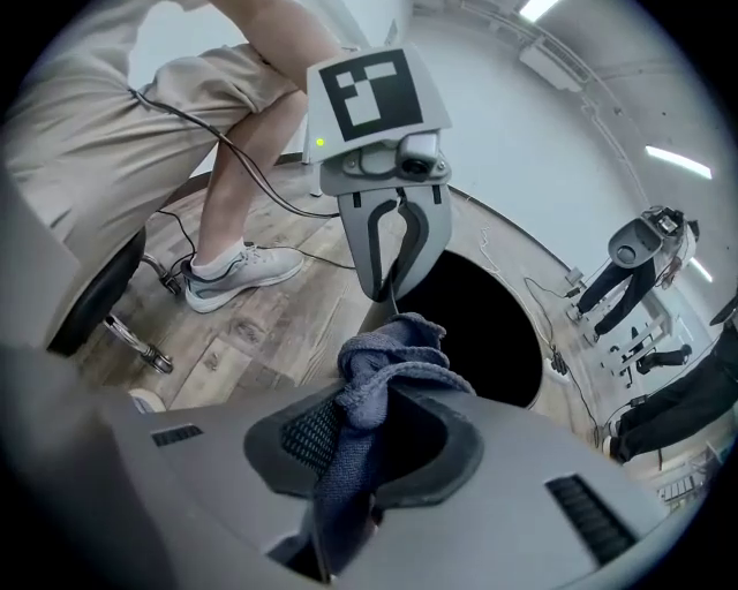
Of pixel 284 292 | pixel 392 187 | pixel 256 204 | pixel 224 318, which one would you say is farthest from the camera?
pixel 256 204

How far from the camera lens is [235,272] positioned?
30.7cm

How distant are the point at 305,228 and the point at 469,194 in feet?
10.32

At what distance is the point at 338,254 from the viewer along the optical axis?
579 millimetres

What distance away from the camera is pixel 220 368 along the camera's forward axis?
25.9cm

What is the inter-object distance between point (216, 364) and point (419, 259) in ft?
1.28

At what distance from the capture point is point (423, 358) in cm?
9.8

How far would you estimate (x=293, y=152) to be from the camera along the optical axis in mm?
1265

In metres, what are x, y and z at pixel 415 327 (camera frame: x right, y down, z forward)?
(0.032, 0.024, 0.113)

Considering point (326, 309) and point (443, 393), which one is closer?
point (443, 393)

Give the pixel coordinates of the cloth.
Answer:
(386,370)

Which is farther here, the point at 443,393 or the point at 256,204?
the point at 256,204

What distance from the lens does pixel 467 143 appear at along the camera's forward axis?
80.94 inches

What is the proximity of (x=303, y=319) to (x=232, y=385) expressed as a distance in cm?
20.0

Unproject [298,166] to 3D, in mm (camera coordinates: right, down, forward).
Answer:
(-593, -1081, 1245)

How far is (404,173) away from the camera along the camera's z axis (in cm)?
11.1

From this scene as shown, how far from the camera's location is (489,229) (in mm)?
1559

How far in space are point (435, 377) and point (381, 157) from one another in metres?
0.15
